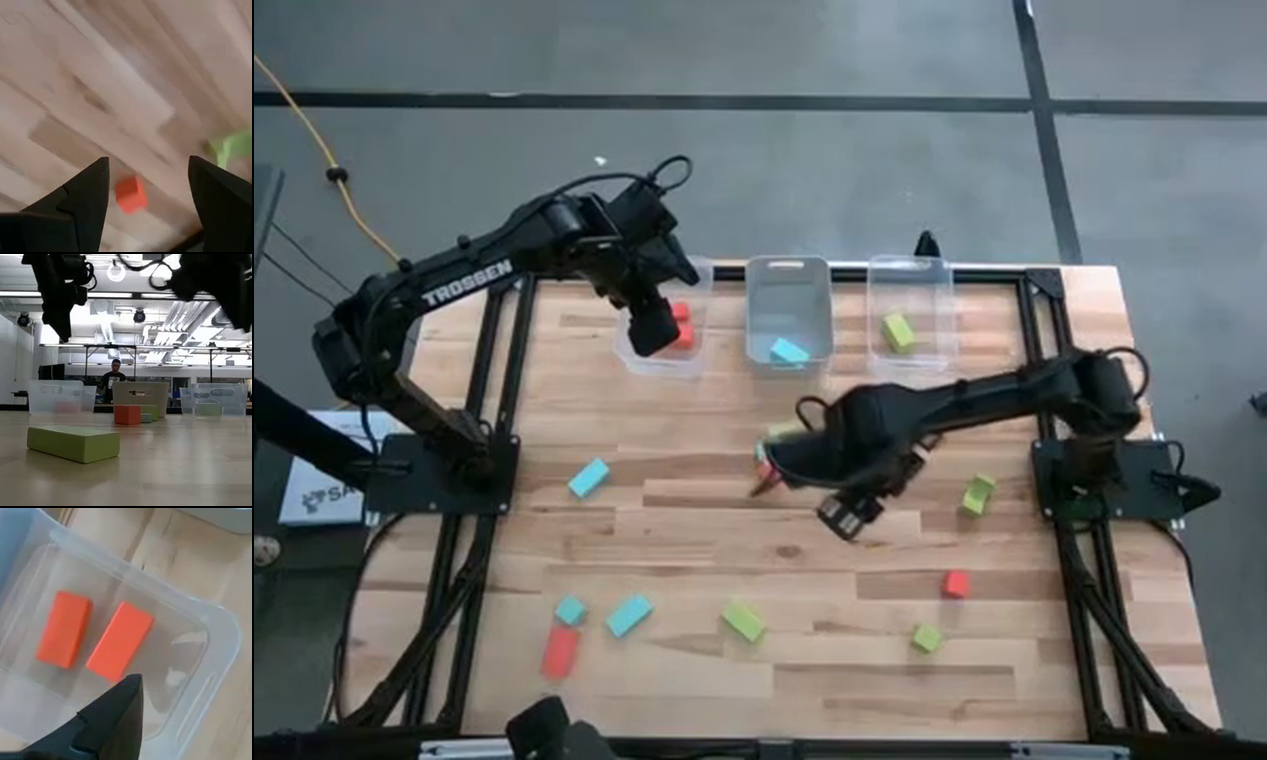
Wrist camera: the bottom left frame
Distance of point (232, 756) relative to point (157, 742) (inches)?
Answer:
2.7 in.
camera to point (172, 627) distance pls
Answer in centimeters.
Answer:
29.2 cm.
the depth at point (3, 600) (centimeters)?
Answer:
31.1 cm.
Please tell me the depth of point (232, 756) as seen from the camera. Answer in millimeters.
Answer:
283 mm.
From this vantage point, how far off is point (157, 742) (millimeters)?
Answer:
292 mm.
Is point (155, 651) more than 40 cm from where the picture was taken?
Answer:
Nope.
